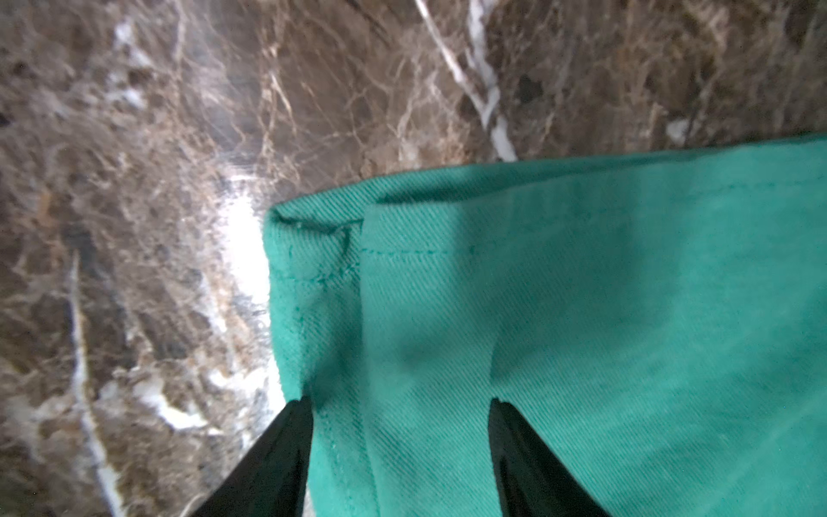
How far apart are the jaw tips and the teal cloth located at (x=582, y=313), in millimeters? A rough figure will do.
71 millimetres
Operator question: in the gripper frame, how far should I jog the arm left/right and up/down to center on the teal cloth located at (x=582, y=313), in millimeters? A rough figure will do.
right: 63 millimetres / up: 22 millimetres
